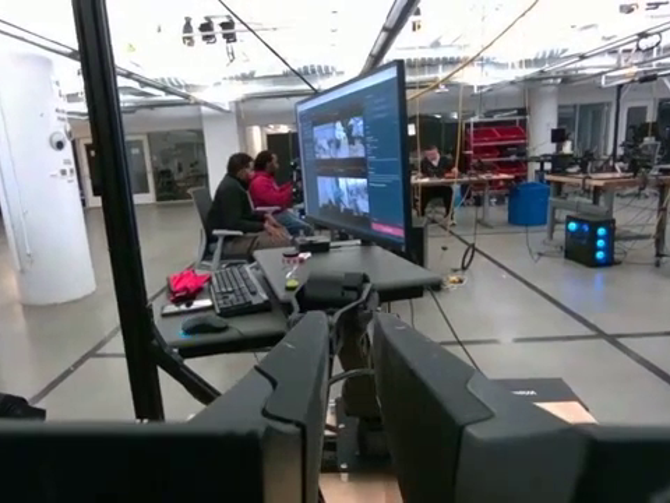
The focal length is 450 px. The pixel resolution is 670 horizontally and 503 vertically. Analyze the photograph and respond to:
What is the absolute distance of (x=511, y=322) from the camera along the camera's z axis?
3654 mm

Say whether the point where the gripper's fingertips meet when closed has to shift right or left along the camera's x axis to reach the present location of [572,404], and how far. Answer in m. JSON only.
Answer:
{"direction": "right", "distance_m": 0.460}

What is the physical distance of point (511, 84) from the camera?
594.8 cm

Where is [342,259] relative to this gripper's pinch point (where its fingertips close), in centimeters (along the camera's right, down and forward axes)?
(1.9, 0.7, 143.6)

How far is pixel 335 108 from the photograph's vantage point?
129.0 centimetres

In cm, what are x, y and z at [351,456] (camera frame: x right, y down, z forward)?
(2.5, 33.6, 74.5)

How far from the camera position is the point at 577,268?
4.936 m

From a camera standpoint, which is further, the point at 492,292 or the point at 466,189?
the point at 466,189

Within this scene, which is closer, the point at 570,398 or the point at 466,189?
the point at 570,398

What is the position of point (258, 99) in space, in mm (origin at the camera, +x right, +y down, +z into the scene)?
(-957, -1890, 5621)

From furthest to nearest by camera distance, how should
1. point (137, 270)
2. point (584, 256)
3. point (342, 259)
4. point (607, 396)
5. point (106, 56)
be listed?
point (584, 256), point (607, 396), point (342, 259), point (137, 270), point (106, 56)

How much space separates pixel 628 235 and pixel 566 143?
1.405 m

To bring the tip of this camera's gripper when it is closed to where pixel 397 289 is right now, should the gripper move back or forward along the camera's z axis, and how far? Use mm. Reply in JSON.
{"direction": "forward", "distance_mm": 1163}

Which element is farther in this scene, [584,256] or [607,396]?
[584,256]

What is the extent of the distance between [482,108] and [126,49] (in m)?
4.368

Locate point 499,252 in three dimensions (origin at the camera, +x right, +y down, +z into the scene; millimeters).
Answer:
(1971, 8, 5615)

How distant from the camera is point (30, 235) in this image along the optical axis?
3.880 m

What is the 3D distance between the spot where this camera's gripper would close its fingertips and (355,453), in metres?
0.712

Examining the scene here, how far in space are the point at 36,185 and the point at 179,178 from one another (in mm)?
2038

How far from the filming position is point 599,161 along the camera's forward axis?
5747 mm

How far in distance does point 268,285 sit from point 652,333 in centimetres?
319.8

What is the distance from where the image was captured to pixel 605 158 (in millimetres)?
5722

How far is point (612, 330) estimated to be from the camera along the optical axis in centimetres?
344.9

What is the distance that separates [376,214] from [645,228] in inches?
222.04

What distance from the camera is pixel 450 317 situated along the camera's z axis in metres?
3.788

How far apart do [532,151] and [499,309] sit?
10.413 feet

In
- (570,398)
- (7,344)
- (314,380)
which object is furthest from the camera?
(7,344)
